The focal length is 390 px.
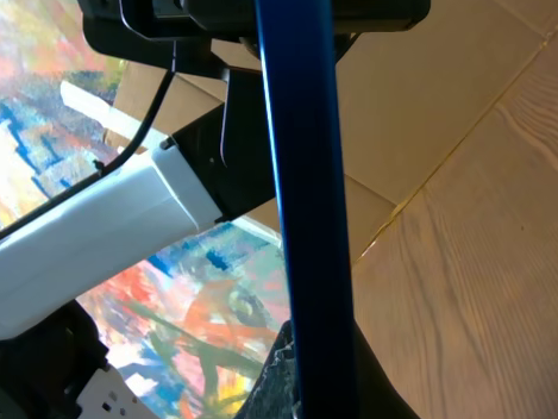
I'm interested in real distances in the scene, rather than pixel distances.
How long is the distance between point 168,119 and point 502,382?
0.676 meters

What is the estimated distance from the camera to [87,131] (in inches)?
33.63

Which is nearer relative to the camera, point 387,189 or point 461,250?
point 461,250

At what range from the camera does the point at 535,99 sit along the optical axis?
527 mm

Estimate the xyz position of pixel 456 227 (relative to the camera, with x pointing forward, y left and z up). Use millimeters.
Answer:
(556, -265, -27)

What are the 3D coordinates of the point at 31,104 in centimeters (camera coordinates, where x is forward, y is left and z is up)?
(84.7, 51.8, 22.2)

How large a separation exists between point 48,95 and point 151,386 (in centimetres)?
91.5

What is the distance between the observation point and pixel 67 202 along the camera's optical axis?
23.4 cm

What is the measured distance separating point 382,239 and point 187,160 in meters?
0.642

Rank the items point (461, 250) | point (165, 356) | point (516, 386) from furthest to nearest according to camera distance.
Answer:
point (165, 356)
point (461, 250)
point (516, 386)

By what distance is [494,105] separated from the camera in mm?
632

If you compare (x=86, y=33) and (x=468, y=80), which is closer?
(x=86, y=33)

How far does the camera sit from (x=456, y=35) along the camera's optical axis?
605 mm

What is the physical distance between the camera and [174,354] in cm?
117.2

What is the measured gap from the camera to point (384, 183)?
76.2 cm

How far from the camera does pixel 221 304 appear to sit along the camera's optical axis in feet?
3.396

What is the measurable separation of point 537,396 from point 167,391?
3.917ft

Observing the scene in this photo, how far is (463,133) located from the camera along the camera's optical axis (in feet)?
2.221

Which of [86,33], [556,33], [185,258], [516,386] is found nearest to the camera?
[86,33]

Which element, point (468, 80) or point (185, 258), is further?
point (185, 258)

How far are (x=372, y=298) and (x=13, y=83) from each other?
84.1 centimetres

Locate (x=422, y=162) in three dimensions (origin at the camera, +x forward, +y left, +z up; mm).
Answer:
(722, -277, 90)

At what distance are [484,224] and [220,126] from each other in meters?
0.431
